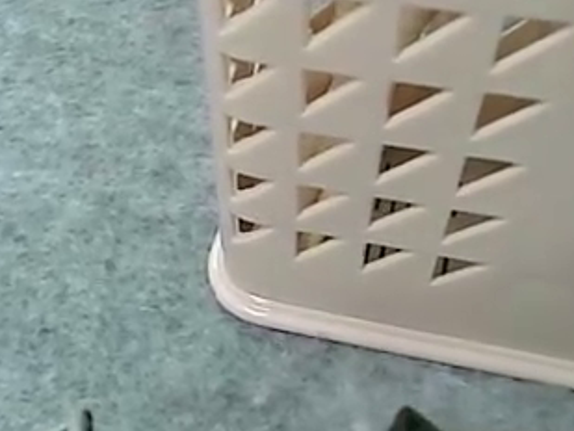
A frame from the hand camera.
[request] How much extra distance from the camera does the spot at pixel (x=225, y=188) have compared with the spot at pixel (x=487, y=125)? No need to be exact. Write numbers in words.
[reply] three centimetres
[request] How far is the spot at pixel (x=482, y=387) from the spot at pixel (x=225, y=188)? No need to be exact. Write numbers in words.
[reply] seven centimetres
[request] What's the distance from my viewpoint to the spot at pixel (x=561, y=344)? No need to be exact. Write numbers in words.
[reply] nineteen centimetres
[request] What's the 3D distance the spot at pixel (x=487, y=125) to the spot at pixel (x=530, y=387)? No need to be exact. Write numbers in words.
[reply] seven centimetres
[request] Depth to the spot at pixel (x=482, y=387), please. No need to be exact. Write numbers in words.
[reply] nineteen centimetres
